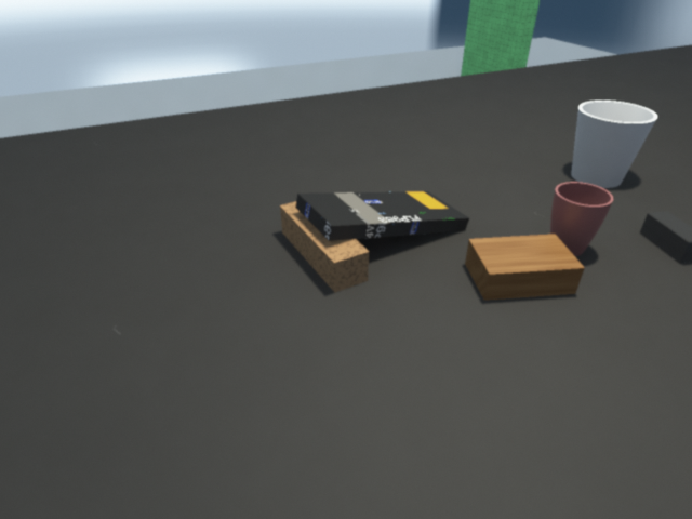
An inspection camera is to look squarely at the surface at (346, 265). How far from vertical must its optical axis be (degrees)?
About 89°

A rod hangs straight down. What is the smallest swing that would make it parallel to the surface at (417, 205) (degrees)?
About 77°

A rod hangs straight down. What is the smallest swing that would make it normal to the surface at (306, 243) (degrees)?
About 89°

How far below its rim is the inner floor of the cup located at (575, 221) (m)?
About 0.053 meters

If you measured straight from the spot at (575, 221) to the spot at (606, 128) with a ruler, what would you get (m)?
About 0.160 meters

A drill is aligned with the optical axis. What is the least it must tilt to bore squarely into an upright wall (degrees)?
About 35°

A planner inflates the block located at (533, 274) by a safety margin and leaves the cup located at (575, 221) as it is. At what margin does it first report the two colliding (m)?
About 0.008 meters

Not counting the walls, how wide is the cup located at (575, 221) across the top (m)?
About 0.042 meters

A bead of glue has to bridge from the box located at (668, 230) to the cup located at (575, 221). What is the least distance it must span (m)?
About 0.062 meters

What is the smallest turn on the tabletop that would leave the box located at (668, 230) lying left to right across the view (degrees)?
About 79°

